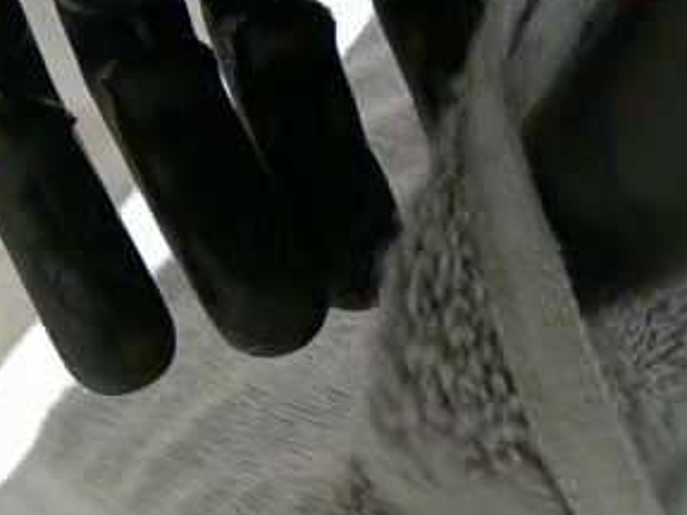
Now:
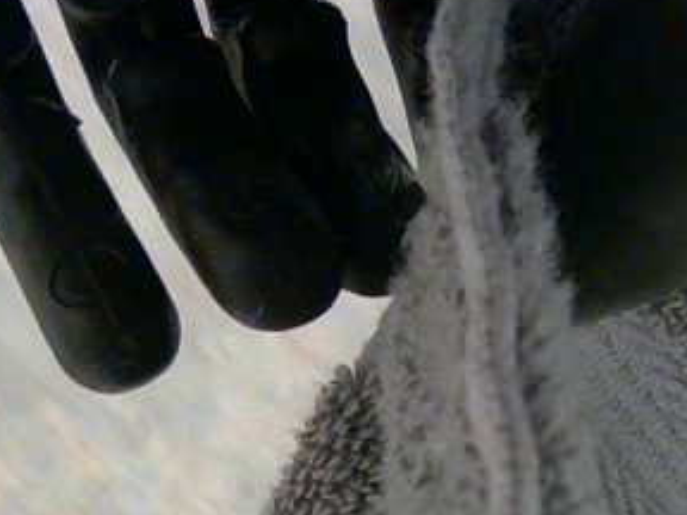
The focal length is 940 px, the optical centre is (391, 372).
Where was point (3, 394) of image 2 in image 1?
out of view
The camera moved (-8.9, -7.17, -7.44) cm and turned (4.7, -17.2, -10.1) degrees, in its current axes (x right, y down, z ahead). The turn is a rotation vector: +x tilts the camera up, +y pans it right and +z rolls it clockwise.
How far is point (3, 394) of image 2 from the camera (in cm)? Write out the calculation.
In image 1: out of view, so can't triangulate
Depth ~ 60.3 cm
